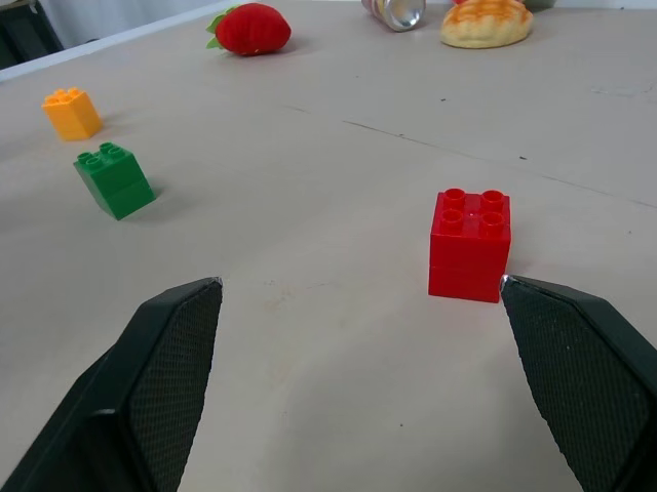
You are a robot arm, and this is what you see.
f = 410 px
shallower of the surface at (x=498, y=208) and the surface at (x=167, y=340): the surface at (x=167, y=340)
which nearer the surface at (x=388, y=322) or the surface at (x=603, y=403): the surface at (x=603, y=403)
the surface at (x=179, y=462) distance from viewpoint: 0.070 meters
the surface at (x=291, y=103) depth from viewpoint: 0.380 meters
the surface at (x=180, y=458) camera distance: 0.070 meters
distance from the surface at (x=498, y=208) to the surface at (x=179, y=462): 0.139 meters
Euclidean the surface at (x=167, y=340)–the surface at (x=180, y=458): 0.021 meters
